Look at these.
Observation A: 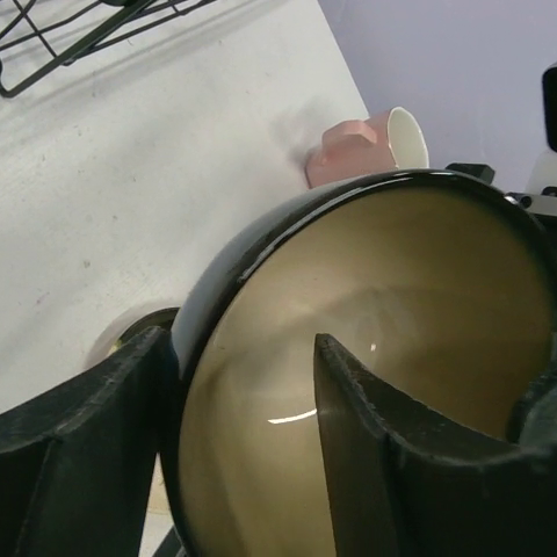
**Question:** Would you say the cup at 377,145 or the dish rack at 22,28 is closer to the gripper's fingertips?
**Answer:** The dish rack

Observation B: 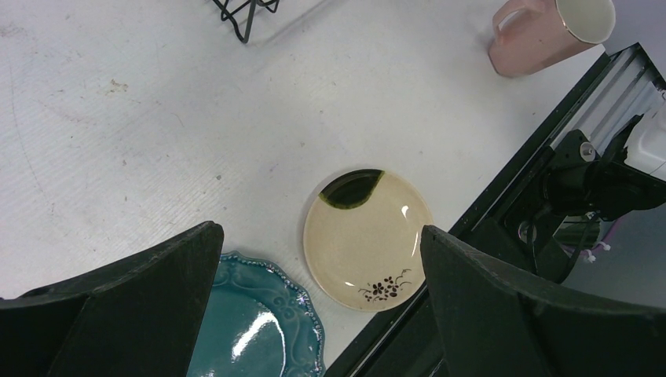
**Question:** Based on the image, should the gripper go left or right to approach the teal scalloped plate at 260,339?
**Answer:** Left

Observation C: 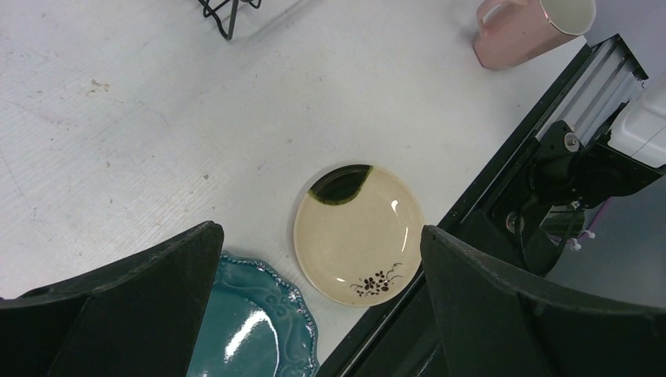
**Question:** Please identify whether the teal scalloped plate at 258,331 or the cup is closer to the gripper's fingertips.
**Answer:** The teal scalloped plate

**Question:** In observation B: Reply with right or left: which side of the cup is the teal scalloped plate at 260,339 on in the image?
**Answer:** Left

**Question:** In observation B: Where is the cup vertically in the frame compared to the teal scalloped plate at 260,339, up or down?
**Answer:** Up

